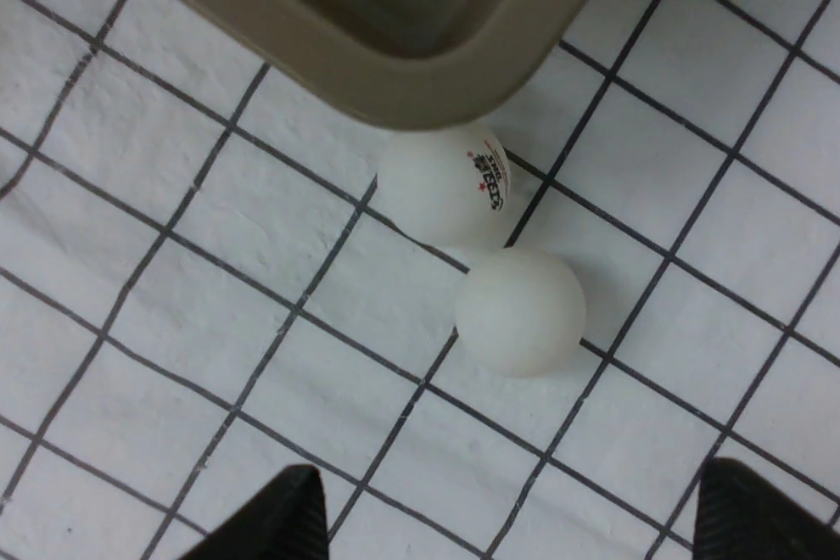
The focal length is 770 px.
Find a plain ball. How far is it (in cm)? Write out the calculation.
Position in the image: (522, 310)
Endpoints: (456, 312), (585, 312)
Apparent span = 585 - 456 = 129 px
Physical span ≈ 4.0 cm
Depth = focal length · physical span / apparent span = 770 · 4.0 / 129 = 23.9 cm
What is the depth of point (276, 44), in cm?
16.7
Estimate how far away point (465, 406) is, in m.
0.260
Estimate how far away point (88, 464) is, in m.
0.251
